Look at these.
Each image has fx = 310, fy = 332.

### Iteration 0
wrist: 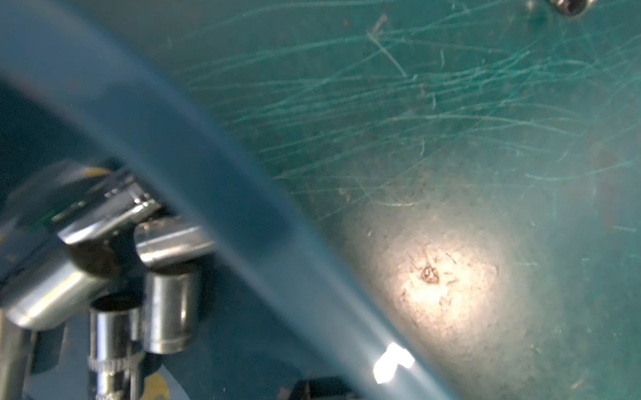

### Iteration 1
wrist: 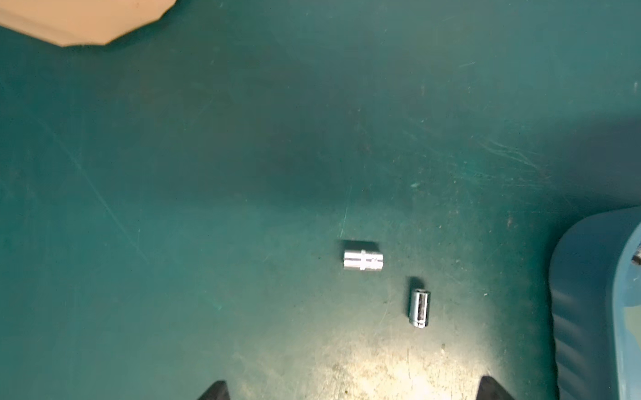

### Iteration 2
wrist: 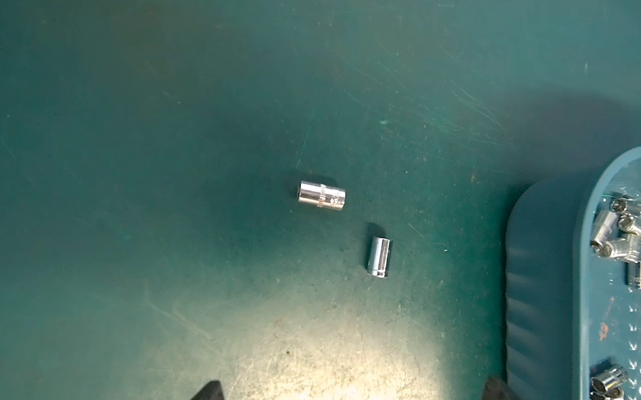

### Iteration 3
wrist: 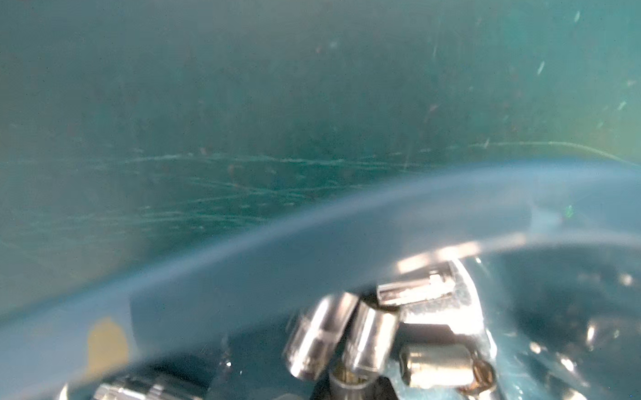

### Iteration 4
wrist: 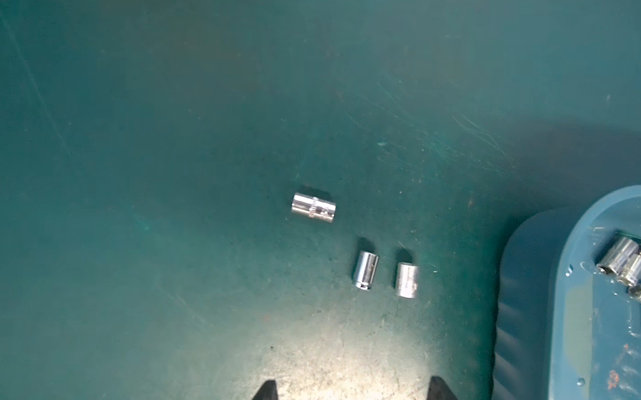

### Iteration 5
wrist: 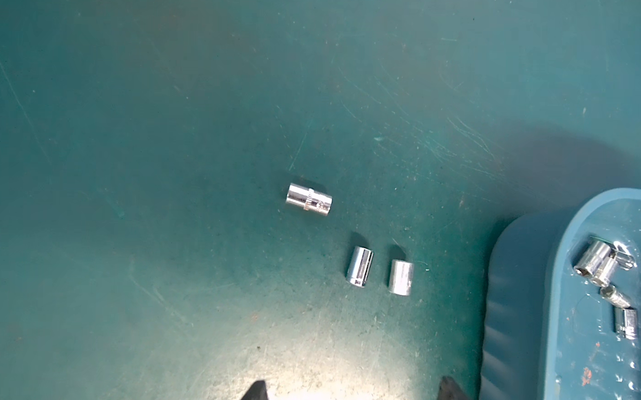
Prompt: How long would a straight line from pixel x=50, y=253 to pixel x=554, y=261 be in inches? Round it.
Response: Around 9 inches, point to point.

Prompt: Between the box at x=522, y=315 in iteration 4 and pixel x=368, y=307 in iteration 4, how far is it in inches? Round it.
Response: Close to 3 inches.

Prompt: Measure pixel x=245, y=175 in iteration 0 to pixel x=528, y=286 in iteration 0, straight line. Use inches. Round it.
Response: approx 4 inches

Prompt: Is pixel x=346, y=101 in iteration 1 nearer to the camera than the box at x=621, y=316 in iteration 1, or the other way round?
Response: Going with the box at x=621, y=316 in iteration 1.

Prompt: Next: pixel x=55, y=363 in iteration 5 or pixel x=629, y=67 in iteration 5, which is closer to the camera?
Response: Pixel x=55, y=363 in iteration 5 is closer to the camera.

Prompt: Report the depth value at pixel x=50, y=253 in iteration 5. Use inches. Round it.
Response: 6 inches, roughly.

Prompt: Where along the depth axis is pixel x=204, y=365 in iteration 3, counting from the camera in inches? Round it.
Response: It's roughly 4 inches from the lens.

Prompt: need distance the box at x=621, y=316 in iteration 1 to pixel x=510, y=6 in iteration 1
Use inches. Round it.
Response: That's roughly 7 inches.

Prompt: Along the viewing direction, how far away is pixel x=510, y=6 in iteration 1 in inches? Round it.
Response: The camera is 8 inches from pixel x=510, y=6 in iteration 1.

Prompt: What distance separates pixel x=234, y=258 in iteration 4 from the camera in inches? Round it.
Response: That's 7 inches.

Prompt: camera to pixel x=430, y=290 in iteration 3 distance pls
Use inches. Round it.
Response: That's 3 inches.

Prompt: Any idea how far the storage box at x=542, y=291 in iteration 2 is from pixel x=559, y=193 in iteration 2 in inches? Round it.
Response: The distance is about 2 inches.

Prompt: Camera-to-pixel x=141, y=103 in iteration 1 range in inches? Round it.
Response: About 8 inches from the camera.

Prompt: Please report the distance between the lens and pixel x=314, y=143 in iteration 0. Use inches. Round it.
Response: Around 3 inches.

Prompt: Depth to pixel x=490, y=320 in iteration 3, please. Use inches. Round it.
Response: Pixel x=490, y=320 in iteration 3 sits about 4 inches away.

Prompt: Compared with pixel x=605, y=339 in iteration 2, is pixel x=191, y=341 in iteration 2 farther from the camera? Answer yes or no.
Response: No

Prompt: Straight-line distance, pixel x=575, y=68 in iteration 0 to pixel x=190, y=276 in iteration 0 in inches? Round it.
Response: ~5 inches

